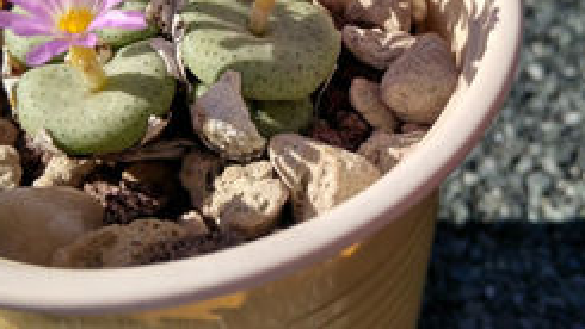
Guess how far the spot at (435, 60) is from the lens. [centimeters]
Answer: 19.0
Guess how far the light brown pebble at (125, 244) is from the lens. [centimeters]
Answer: 17.8
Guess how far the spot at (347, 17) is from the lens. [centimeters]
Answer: 20.7
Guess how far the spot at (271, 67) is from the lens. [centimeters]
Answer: 18.5
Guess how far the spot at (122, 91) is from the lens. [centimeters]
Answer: 18.5
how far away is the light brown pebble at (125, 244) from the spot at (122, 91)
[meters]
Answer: 0.018
